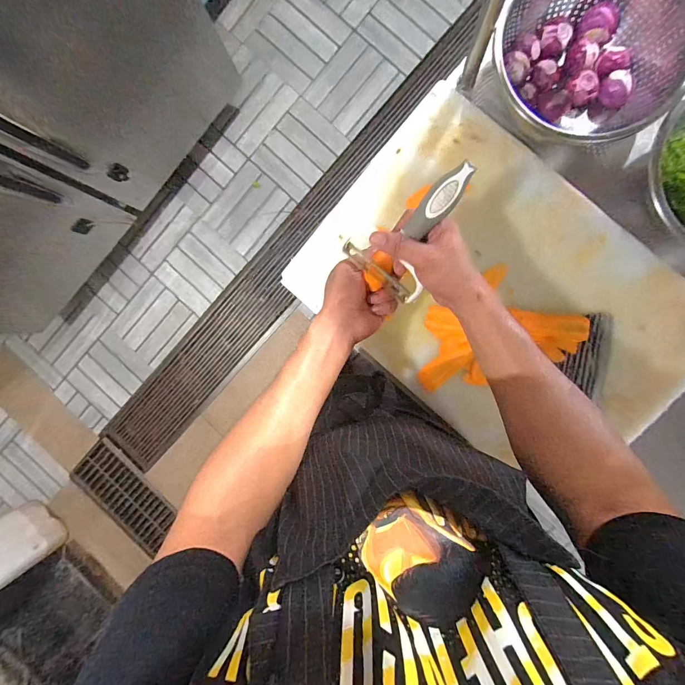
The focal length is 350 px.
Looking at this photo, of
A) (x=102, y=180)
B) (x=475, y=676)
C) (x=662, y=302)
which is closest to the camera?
(x=475, y=676)

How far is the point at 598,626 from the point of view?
0.190m

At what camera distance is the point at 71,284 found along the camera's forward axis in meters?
1.389

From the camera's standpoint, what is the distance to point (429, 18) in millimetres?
1319

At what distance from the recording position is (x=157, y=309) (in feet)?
4.831

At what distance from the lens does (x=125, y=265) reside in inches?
58.22

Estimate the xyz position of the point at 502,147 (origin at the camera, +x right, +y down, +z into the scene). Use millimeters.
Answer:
(244, -296, 534)

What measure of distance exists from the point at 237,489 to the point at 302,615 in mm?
157

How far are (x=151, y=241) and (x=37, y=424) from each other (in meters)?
0.962

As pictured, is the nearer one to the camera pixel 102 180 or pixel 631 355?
pixel 631 355

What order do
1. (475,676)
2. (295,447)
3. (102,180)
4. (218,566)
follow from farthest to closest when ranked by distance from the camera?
(102,180) > (295,447) > (218,566) > (475,676)

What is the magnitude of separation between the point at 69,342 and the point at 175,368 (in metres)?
0.501

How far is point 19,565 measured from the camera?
4.370 ft

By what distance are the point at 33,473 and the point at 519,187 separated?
2.104 m

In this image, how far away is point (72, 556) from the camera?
1.491m

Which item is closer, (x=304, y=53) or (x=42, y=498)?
(x=304, y=53)

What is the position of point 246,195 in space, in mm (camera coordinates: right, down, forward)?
(-392, -601, 1433)

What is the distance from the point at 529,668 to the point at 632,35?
2.530 feet

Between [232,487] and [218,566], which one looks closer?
[218,566]

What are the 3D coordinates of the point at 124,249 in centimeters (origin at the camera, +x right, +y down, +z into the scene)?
(-90.3, -38.6, 145.4)

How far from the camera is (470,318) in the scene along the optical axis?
0.392m

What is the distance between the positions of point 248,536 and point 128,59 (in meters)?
1.345

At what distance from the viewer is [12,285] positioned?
1.292 metres
